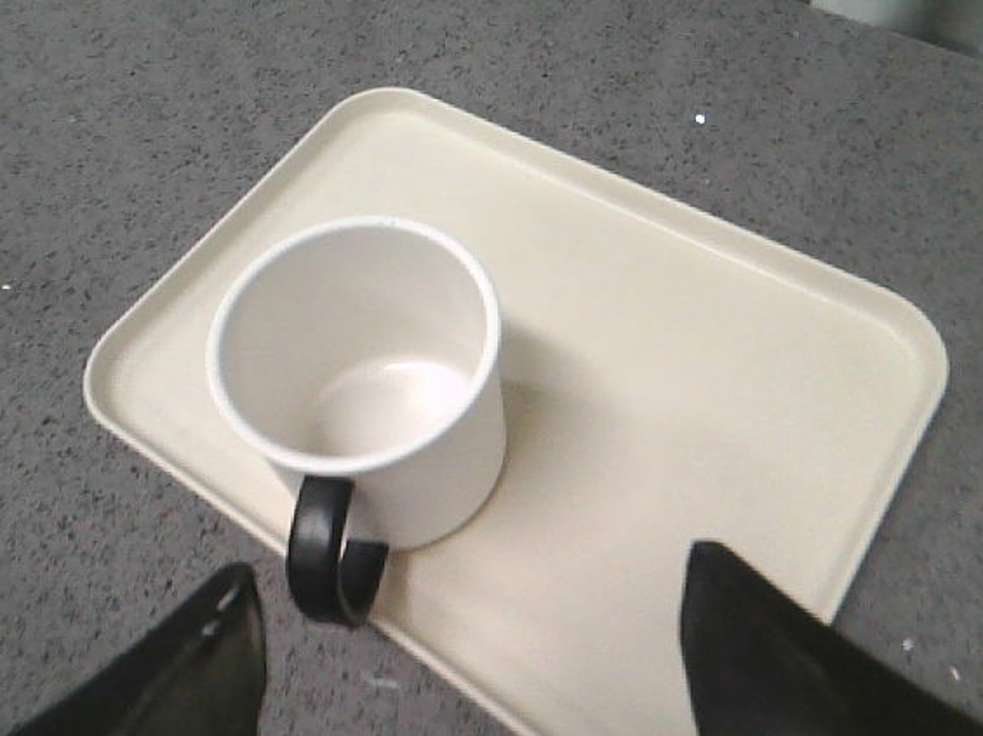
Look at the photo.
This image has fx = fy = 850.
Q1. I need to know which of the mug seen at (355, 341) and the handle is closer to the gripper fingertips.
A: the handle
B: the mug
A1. A

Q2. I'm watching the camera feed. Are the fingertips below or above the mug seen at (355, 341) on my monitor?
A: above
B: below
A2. B

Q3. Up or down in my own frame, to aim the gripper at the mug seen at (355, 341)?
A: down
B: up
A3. A

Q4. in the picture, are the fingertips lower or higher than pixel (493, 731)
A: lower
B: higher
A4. B

